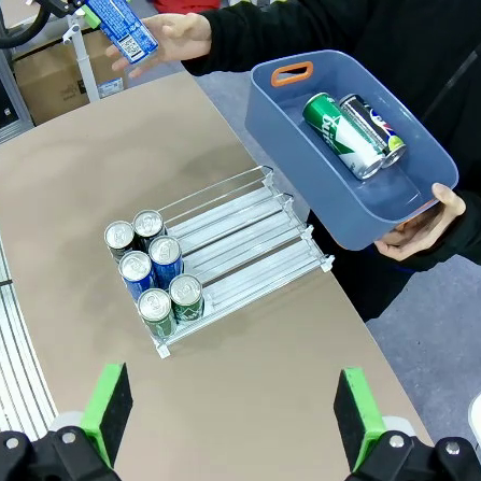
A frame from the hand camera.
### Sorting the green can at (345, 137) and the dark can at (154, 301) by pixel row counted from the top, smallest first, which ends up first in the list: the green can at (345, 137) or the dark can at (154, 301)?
the green can

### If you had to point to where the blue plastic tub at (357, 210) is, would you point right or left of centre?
right

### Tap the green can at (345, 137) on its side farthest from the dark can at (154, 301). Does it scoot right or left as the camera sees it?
left

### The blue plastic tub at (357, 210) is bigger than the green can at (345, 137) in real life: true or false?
true

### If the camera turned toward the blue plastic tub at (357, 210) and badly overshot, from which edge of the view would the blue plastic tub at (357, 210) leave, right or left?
left

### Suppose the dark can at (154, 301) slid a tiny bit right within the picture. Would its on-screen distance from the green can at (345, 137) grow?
no

